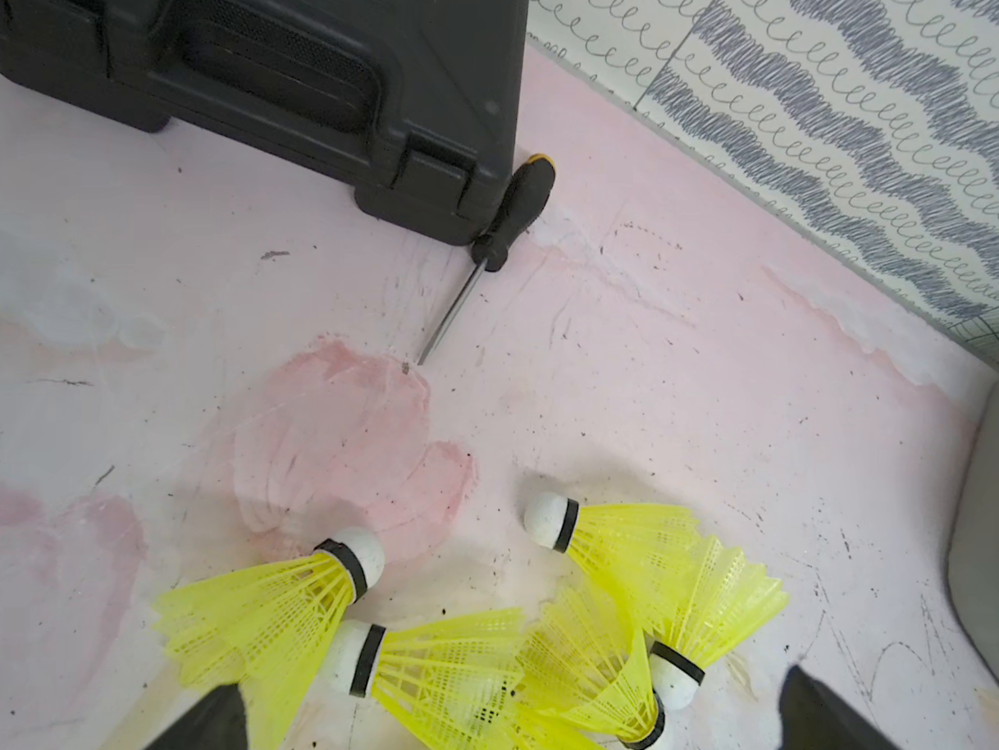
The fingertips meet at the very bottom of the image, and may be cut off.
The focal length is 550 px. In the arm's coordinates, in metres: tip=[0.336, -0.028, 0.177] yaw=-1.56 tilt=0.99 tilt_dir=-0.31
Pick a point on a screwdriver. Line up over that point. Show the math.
Screwdriver: pixel (531, 185)
Where the gripper would land: (359, 699)
Gap right in the image ≈ 0.070 m
Gap up in the image ≈ 0.261 m
Image right, in the arm's axes = (cos(yaw), sin(yaw)) = (cos(-1.56), sin(-1.56)) = (0.011, -1.000)
Image up, in the arm's axes = (-sin(yaw), cos(yaw)) = (1.000, 0.011)
Move = gap right × image right + gap up × image up = 0.070 × (0.011, -1.000) + 0.261 × (1.000, 0.011) = (0.262, -0.067) m
New position = tip + move = (0.336, -0.028) + (0.262, -0.067) = (0.598, -0.095) m
Length of the move = √(0.262² + (-0.067)²) = 0.270 m
Already lined up (within 0.02 m)? 0.270 ≥ 0.02, so no
